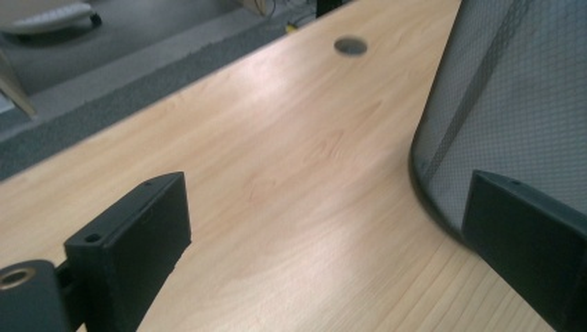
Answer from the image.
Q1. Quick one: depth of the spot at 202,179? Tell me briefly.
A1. Maybe 30.8 centimeters.

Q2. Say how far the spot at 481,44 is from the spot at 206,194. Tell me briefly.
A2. approx 25.2 centimeters

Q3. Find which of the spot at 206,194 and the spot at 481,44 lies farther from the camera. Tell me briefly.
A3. That would be the spot at 206,194.

